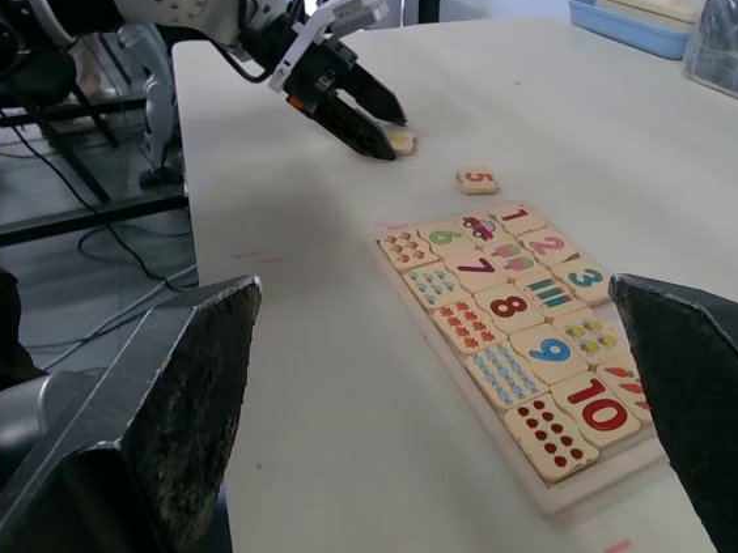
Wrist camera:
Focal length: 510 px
<question>Tell me how far into the scene point [317, 484] sits, measured from the camera. Reply in plain English.</question>
<answer>21.3 centimeters from the camera.</answer>
<question>Which sits in front relative to the camera, point [418, 212] or point [160, 383]? Reply in plain English.</question>
<answer>Point [160, 383], it seems.</answer>
<question>How far do you reckon point [317, 484] is from point [442, 429]? Reply in plain English.</question>
<answer>Estimated: 6.0 centimeters.</answer>
<question>Point [419, 259] to point [387, 226], how far? Reply in plain English.</question>
<answer>That's roughly 4.7 centimeters.</answer>
